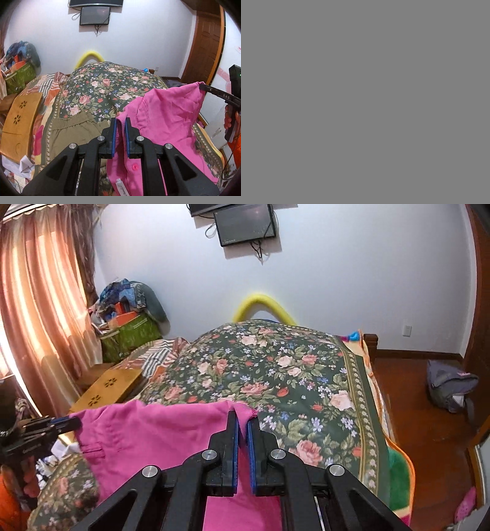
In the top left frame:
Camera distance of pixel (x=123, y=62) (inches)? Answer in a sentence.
The camera is 58.0 inches from pixel (x=123, y=62).
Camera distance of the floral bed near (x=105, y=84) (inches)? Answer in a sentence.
The camera is 20.5 inches from the floral bed near (x=105, y=84).
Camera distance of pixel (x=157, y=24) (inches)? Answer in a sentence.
The camera is 44.3 inches from pixel (x=157, y=24).
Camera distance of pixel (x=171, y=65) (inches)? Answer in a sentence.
The camera is 70.9 inches from pixel (x=171, y=65).
